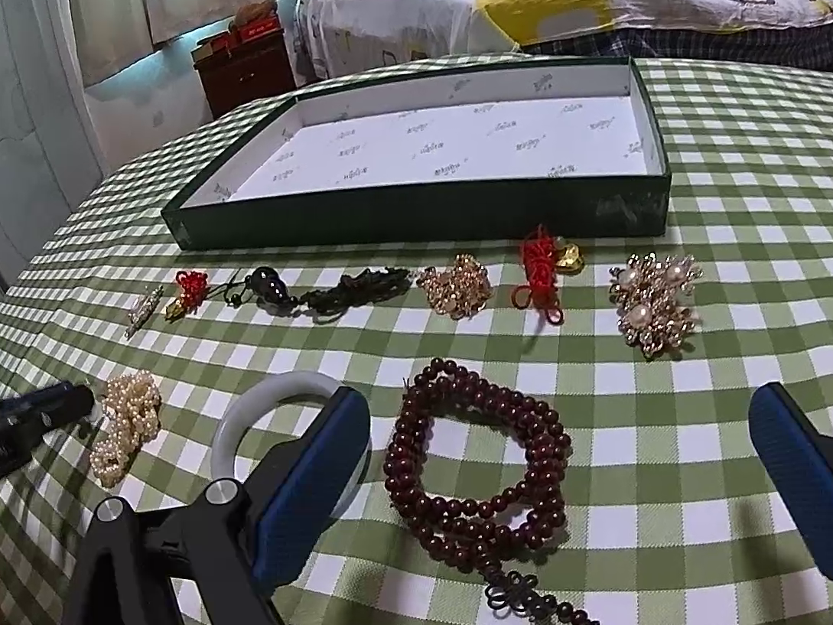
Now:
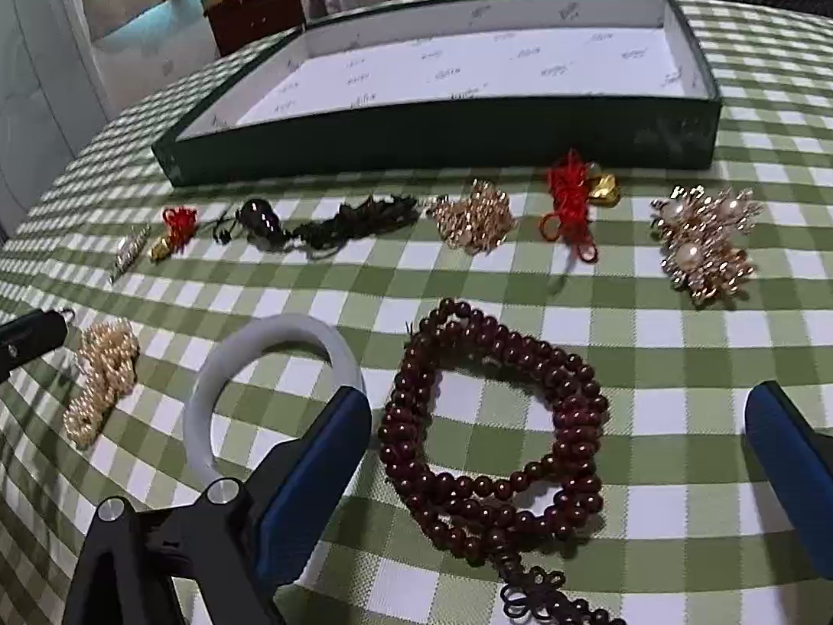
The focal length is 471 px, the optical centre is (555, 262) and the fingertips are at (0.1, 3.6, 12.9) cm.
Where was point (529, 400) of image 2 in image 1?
[506, 439]
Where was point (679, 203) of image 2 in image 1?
[633, 270]
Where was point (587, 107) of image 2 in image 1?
[553, 186]
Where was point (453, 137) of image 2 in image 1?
[438, 213]
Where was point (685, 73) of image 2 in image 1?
[646, 144]
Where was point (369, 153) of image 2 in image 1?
[363, 227]
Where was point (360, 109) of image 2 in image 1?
[355, 188]
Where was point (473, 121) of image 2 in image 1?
[454, 200]
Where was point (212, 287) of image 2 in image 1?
[227, 345]
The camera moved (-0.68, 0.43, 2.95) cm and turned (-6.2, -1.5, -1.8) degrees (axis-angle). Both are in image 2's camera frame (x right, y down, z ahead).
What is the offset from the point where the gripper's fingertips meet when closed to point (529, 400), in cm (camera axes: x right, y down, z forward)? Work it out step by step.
In image 1: (506, 439)
Lens distortion: too large to triangulate
Depth ≈ 12.7 cm
Right of the camera = (x − centre x) × depth ÷ focal length = (529 − 555) × 12.7 ÷ 471 = -0.7 cm
Down from the camera = (y − centre y) × depth ÷ focal length = (400 − 262) × 12.7 ÷ 471 = 3.7 cm
Offset = (right, down, depth) − fingertips = (-0.7, 3.7, 12.7) − (0.1, 3.6, 12.9) = (-0.8, 0.1, -0.2) cm
Would closing now pinch that exact spot? yes
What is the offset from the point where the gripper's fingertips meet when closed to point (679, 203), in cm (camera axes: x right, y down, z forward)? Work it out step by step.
In image 1: (633, 270)
Lens distortion: too large to triangulate
Depth ≈ 16.4 cm
Right of the camera ≈ 4.5 cm
Down from the camera ≈ -2.1 cm
Offset = (right, down, depth) − fingertips = (4.5, -2.1, 16.4) − (0.1, 3.6, 12.9) = (4.4, -5.7, 3.5) cm
Would closing now pinch that exact spot? no
